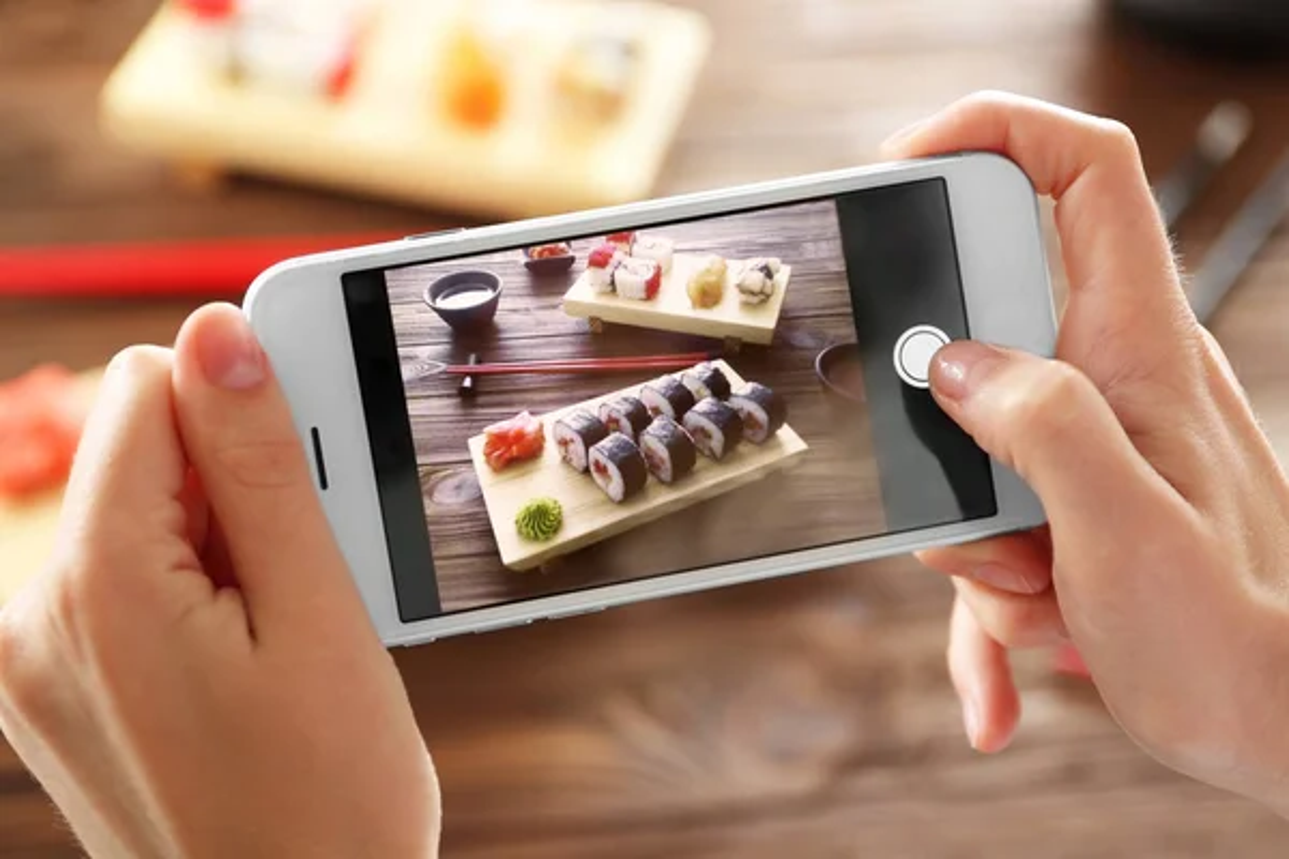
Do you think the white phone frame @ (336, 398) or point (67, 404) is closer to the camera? The white phone frame @ (336, 398)
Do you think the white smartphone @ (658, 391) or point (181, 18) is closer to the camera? The white smartphone @ (658, 391)
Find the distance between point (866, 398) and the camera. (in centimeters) 33.1 centimeters
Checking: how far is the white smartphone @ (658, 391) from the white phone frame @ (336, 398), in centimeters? 5.9 centimeters
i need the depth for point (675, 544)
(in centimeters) 32.8 centimeters
